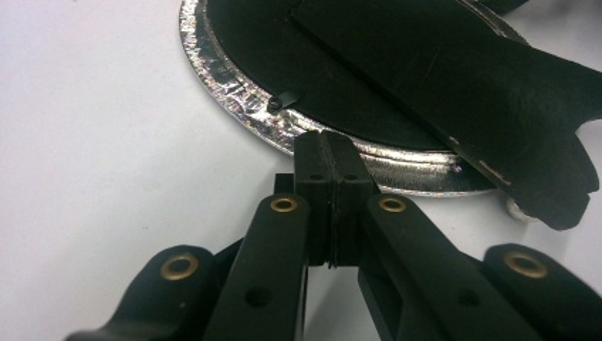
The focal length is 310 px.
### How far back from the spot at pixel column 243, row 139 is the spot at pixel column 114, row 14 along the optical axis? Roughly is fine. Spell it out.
three centimetres

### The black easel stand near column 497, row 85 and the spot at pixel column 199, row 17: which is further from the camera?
the spot at pixel column 199, row 17

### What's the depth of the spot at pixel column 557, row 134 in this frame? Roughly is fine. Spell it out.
ten centimetres

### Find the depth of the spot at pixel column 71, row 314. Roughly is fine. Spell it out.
nine centimetres

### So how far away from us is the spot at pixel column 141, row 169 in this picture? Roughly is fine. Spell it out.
eleven centimetres

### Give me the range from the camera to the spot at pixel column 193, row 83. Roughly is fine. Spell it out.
thirteen centimetres

